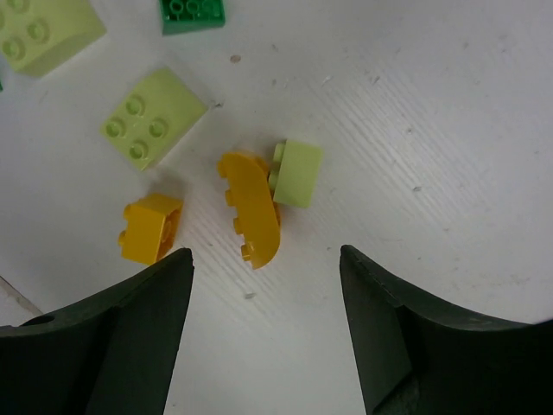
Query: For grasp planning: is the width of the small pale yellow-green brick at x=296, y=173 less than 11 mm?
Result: Nope
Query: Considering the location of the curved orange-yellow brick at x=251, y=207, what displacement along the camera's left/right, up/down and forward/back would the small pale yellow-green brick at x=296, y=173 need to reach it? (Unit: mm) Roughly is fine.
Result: 23 mm to the left, 17 mm down and 6 mm forward
